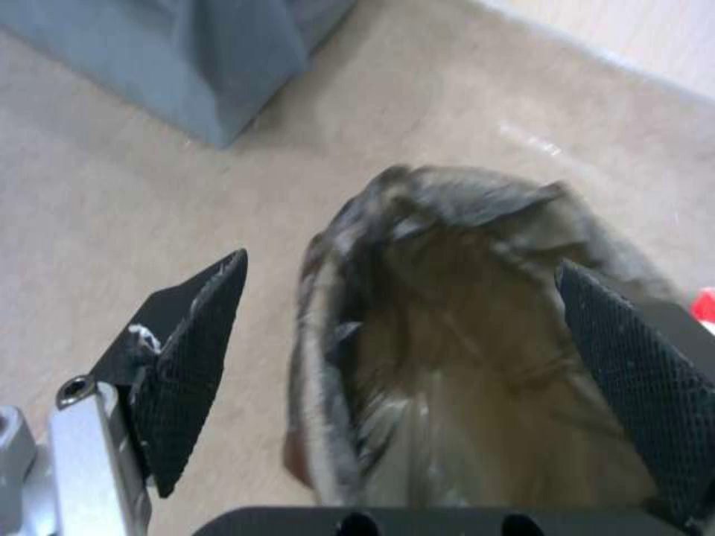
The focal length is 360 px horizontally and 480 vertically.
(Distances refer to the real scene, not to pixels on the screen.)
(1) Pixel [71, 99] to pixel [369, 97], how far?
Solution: 20.5 inches
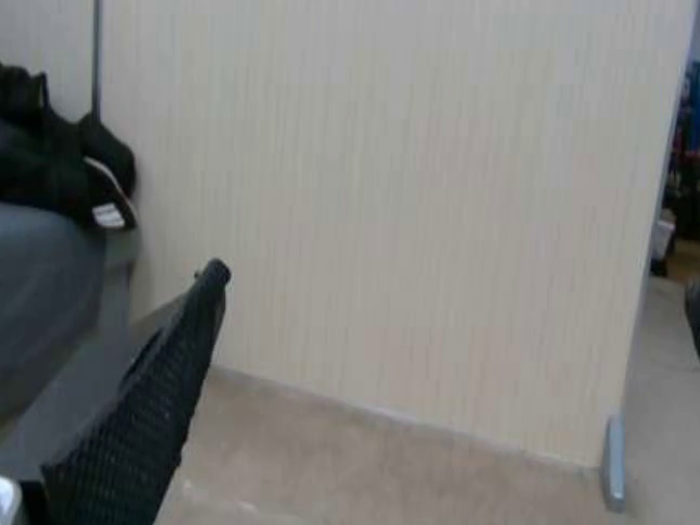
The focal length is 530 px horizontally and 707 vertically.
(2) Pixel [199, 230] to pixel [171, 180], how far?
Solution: 4.3 inches
